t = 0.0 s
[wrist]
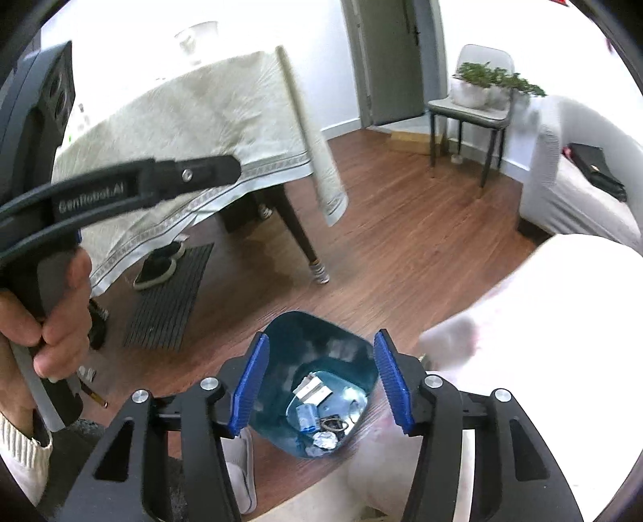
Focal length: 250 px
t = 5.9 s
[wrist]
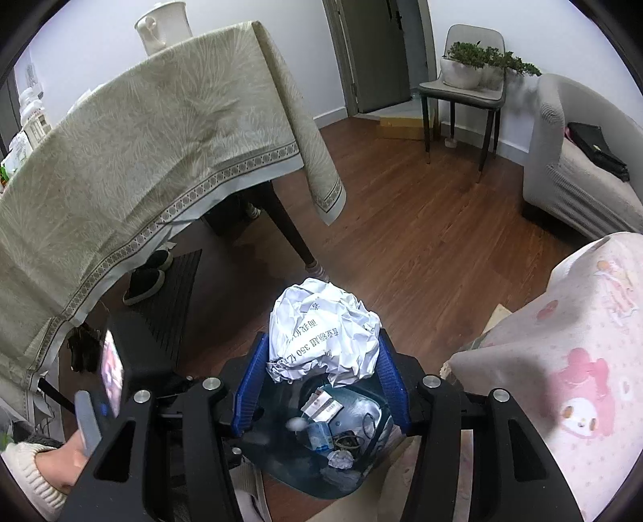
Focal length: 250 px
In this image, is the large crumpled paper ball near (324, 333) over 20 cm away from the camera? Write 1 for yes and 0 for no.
0
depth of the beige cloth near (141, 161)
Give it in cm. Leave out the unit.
25.4
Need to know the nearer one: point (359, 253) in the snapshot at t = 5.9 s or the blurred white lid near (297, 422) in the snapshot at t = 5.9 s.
blurred white lid near (297, 422) in the snapshot at t = 5.9 s
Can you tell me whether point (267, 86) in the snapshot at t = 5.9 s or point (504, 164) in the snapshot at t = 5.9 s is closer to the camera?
point (267, 86) in the snapshot at t = 5.9 s
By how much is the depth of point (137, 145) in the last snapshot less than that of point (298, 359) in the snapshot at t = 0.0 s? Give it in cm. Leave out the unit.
34.4
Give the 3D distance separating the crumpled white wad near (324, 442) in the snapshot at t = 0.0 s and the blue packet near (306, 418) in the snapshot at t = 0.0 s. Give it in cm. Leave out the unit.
8.6
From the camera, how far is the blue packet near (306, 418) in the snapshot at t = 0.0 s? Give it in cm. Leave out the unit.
53.7
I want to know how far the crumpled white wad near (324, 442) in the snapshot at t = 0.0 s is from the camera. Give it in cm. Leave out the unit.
46.9
